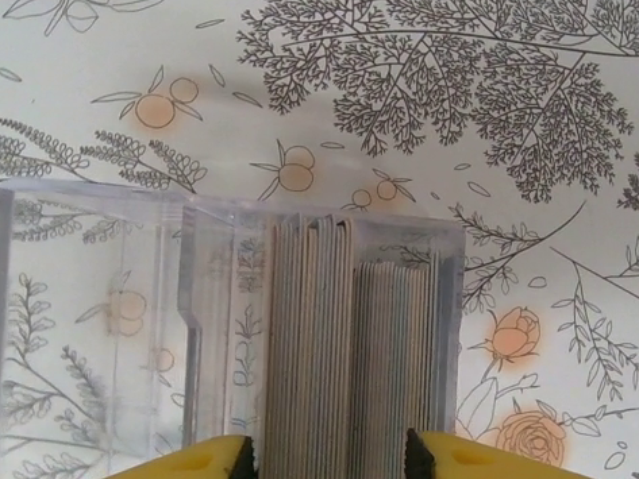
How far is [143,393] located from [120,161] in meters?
0.071

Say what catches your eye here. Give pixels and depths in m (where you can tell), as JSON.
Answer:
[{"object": "clear plastic box", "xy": [92, 312]}, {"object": "credit cards", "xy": [335, 339], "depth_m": 0.104}]

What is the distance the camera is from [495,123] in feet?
0.608

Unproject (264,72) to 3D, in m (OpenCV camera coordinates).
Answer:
(-0.018, -0.054, 0.172)

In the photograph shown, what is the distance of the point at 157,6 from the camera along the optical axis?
0.550ft

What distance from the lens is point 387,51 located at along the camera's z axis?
180 mm

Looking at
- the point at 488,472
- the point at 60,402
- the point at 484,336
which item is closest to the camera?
the point at 488,472

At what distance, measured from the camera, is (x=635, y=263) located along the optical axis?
191 millimetres

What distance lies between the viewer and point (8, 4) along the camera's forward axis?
160 millimetres

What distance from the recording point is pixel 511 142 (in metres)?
0.186

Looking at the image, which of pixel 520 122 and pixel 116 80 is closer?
pixel 116 80

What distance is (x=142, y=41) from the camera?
0.166m

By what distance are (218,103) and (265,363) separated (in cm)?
9.7

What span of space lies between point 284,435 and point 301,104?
0.109m

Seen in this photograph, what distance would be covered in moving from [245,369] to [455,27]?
0.142 m

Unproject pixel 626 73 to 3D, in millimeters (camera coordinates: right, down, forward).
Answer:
(115, -62, 196)

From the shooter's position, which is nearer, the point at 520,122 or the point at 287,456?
the point at 287,456

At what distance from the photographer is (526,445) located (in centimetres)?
17.8
